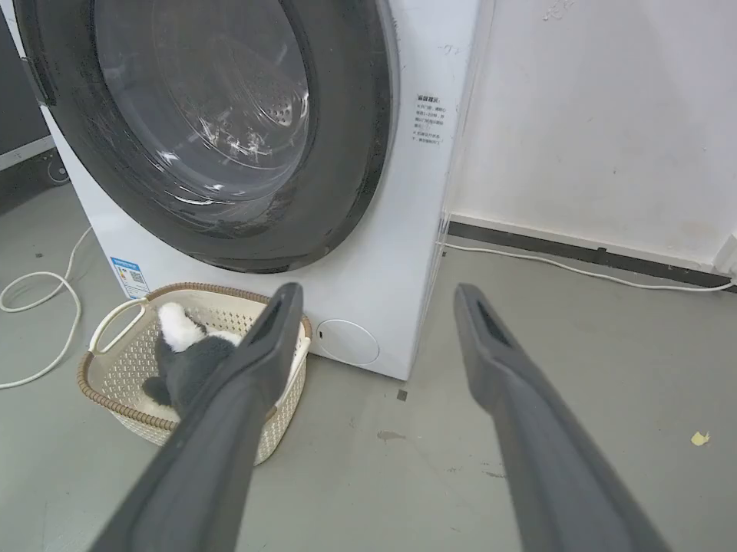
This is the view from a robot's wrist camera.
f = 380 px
[request] How far from the camera would you say the door at 346,152 is?
[reply] 38.8 centimetres.
[request] How far from the camera would you say the point at 559,209 is?
[reply] 93.1 centimetres.
[request] How far from the camera would you say the point at 348,251 is?
[reply] 51.7 centimetres.
[request] How far from the camera would you say the point at 558,255 is?
[reply] 100.1 centimetres.
[request] How far from the camera would you say the point at 451,379 is?
[reply] 70.6 centimetres.
[request] How far from the camera would you say the point at 527,241 is?
[reply] 100.5 centimetres.
